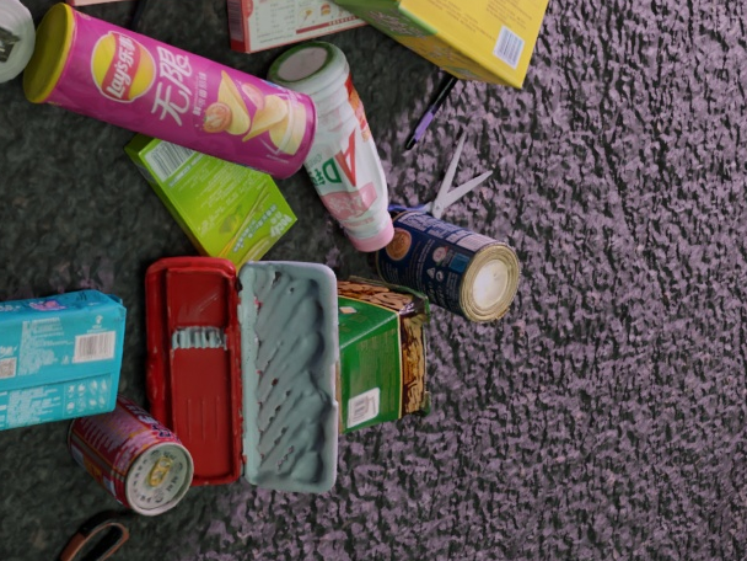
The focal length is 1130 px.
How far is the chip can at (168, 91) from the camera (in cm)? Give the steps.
Edges: (34, 46), (314, 134)
Real span across the view ~ 21.4 cm
Span in pixels = sqrt((314 - 34)**2 + (134 - 46)**2) = 294 px
Distance from the camera = focal length * real span / span in pixels = 1130 * 21.4 / 294 = 82.3 cm
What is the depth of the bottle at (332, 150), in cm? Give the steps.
Edges: (298, 44), (382, 248)
Real span across the view ~ 18.8 cm
Span in pixels = sqrt((382 - 298)**2 + (248 - 44)**2) = 221 px
Distance from the camera = focal length * real span / span in pixels = 1130 * 18.8 / 221 = 96.1 cm
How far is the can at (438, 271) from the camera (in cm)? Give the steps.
Edges: (374, 253), (507, 312)
Real span across the view ~ 13.0 cm
Span in pixels = sqrt((507 - 374)**2 + (312 - 253)**2) = 145 px
Distance from the camera = focal length * real span / span in pixels = 1130 * 13.0 / 145 = 101.3 cm
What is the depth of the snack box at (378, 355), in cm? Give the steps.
Edges: (356, 277), (358, 429)
Real span across the view ~ 13.1 cm
Span in pixels = sqrt((358 - 356)**2 + (429 - 277)**2) = 152 px
Distance from the camera = focal length * real span / span in pixels = 1130 * 13.1 / 152 = 97.4 cm
